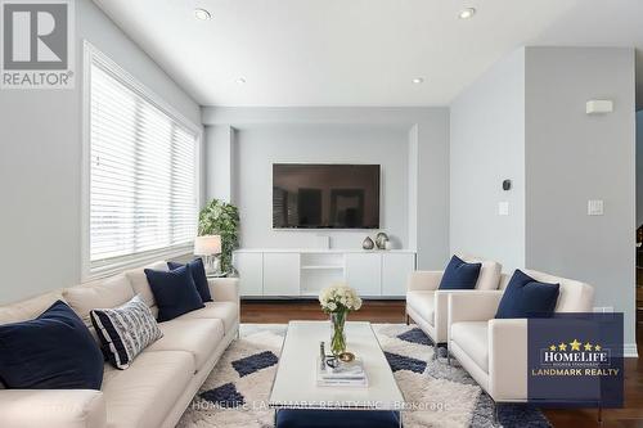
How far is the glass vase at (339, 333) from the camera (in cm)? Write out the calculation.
Edges: (338, 312), (337, 356)
Actual size ≈ 26.6 cm
Size in pixels = √((338 - 337)² + (356 - 312)²) = 44 px
Focal length ≈ 360 px
Depth = focal length × actual size / size in pixels = 360 × 26.6 / 44 = 217.6 cm
